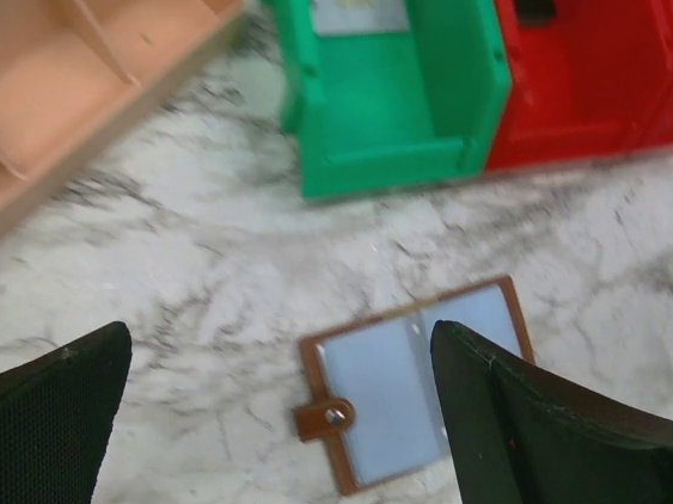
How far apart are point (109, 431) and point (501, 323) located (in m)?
0.292

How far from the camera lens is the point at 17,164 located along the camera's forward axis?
272 mm

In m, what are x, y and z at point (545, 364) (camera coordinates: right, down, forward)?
(0.148, 0.081, 0.374)

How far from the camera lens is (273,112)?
1.130 feet

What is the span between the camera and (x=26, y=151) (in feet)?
0.901

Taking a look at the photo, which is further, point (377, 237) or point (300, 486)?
point (377, 237)

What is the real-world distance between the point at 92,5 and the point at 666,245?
0.438m

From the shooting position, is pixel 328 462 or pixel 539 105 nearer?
pixel 328 462

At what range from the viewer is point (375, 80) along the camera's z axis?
36.4 cm

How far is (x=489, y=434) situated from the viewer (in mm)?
107

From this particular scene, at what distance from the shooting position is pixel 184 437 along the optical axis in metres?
0.302

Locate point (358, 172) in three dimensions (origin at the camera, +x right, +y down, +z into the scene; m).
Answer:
(0.012, -0.048, 0.315)

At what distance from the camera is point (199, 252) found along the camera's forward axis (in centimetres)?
31.9

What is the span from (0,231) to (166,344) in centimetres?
11.2

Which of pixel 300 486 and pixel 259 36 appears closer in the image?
pixel 300 486

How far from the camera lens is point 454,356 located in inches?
5.15

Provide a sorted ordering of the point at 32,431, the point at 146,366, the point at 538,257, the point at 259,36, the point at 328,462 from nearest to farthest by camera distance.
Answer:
the point at 32,431
the point at 146,366
the point at 328,462
the point at 259,36
the point at 538,257

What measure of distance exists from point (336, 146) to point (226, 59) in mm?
92

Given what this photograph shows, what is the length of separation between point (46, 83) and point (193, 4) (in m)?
0.109

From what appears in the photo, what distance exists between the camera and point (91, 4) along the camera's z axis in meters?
0.292

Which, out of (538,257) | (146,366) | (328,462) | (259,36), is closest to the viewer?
(146,366)

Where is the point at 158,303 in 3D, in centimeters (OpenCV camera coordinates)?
(-10.9, 3.2, 30.8)

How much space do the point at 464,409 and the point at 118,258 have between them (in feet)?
0.808
